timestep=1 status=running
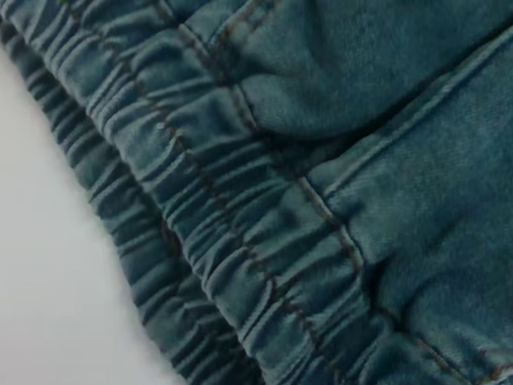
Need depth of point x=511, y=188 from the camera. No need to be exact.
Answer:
24 centimetres
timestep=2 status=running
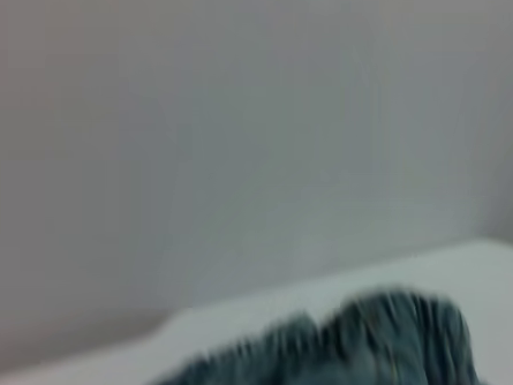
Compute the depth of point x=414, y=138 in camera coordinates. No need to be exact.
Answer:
61 centimetres
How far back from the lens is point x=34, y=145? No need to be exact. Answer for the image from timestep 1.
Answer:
25 centimetres
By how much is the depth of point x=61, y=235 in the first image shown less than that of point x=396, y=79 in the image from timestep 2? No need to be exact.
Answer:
32 centimetres
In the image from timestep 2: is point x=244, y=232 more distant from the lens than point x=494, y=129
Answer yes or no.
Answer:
No
